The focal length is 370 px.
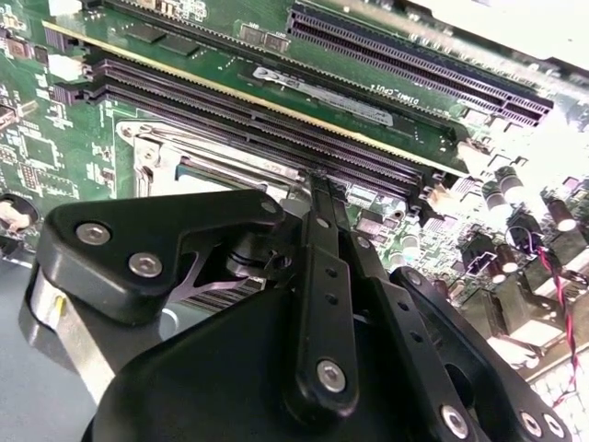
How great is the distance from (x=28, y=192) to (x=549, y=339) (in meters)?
0.27

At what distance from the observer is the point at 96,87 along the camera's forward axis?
13.8 cm

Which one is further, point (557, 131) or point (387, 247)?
point (387, 247)

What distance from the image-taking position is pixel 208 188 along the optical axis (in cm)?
16.5

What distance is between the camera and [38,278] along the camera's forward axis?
0.241ft

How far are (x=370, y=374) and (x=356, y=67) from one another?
100 millimetres

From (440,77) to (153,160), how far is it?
119 mm

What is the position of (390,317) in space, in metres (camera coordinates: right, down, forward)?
(0.023, 0.023, 0.085)

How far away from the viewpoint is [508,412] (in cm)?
7.7

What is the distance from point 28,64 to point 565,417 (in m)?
0.26

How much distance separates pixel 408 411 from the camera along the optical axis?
0.220 ft

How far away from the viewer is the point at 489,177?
0.477 feet

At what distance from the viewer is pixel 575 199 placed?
14.4 cm

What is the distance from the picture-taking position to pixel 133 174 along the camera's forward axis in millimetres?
177

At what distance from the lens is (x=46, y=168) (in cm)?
18.4

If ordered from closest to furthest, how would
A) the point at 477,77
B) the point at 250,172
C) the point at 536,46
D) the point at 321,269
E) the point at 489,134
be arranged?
1. the point at 536,46
2. the point at 321,269
3. the point at 477,77
4. the point at 489,134
5. the point at 250,172

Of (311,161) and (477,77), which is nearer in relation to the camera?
(477,77)

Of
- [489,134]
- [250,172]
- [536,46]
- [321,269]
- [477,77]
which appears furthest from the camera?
[250,172]

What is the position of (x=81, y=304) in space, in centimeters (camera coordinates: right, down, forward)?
(-4.1, 1.6, 7.0)

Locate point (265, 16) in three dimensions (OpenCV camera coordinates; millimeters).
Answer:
(-9, -68, 122)

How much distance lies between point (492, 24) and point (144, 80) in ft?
0.41

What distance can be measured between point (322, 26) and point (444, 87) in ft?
0.14
